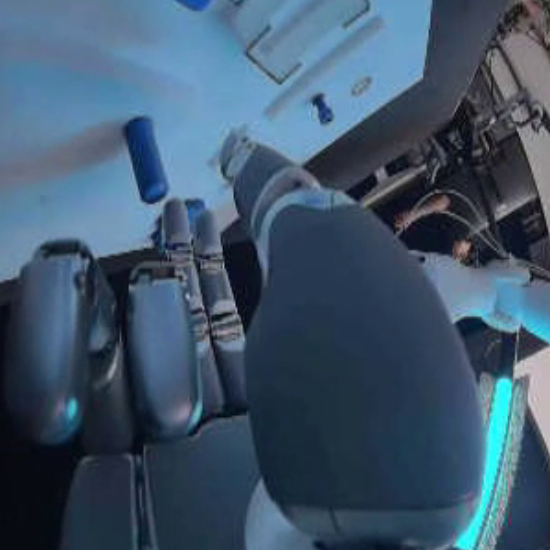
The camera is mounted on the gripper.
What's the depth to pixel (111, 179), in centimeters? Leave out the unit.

15.4

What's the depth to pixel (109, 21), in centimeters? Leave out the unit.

6.6

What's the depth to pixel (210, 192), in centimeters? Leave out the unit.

27.1

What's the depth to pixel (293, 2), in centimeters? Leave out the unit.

9.0

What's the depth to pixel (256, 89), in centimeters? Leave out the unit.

15.8

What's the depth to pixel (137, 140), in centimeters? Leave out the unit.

11.3

